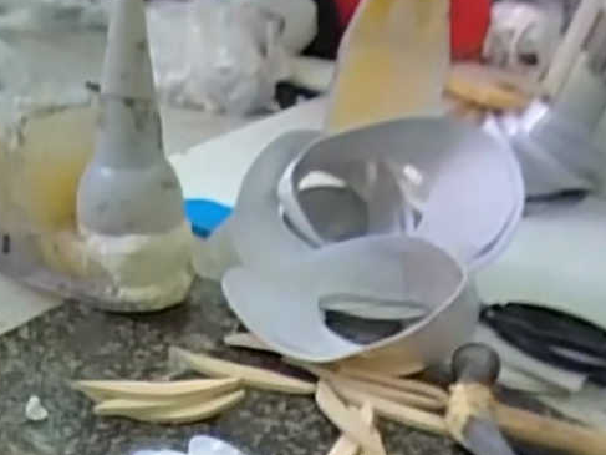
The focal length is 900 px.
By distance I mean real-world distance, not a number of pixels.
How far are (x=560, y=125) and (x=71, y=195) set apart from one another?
64.4cm

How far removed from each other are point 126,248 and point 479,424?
9.29 inches

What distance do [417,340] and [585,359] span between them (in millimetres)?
152

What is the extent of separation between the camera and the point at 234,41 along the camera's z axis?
4.167ft

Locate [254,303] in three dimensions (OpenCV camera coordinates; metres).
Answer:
(-0.033, 0.050, 0.586)

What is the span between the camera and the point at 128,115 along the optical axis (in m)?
0.551

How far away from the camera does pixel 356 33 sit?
1.003m

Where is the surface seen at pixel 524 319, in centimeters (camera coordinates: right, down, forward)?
(16.5, 7.2, 70.8)

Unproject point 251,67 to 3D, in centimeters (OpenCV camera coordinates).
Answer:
(-7.5, -21.7, 126.9)

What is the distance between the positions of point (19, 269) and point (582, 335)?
0.422 meters

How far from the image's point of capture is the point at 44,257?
0.595 m

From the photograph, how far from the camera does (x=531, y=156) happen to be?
1.003 m

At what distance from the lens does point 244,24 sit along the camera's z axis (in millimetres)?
1322

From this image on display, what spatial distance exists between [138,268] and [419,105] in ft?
2.008

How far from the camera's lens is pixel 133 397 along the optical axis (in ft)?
1.557

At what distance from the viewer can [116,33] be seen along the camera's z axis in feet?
1.765

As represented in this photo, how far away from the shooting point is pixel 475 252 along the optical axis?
2.195ft

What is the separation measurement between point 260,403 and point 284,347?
0.044m
